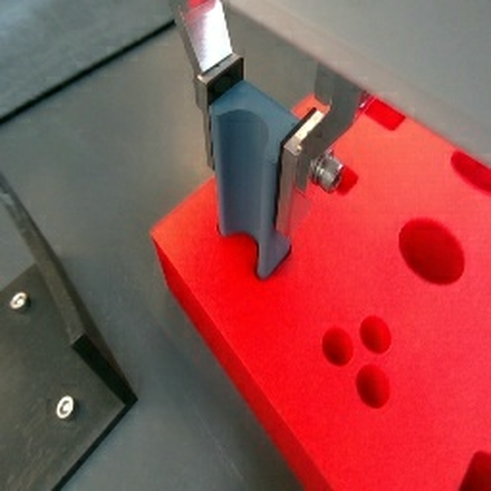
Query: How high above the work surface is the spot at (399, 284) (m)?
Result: 0.049 m
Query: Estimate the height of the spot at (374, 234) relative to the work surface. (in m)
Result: 0.049 m
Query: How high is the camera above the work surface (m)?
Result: 0.186 m
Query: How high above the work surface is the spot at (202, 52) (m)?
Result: 0.124 m
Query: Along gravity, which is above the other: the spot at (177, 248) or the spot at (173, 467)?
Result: the spot at (177, 248)
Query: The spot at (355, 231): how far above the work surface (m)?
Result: 0.049 m
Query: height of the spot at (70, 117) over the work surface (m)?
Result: 0.000 m
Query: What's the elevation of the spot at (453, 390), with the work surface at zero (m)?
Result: 0.048 m
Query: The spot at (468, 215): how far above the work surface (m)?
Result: 0.048 m
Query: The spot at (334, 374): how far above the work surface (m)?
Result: 0.049 m
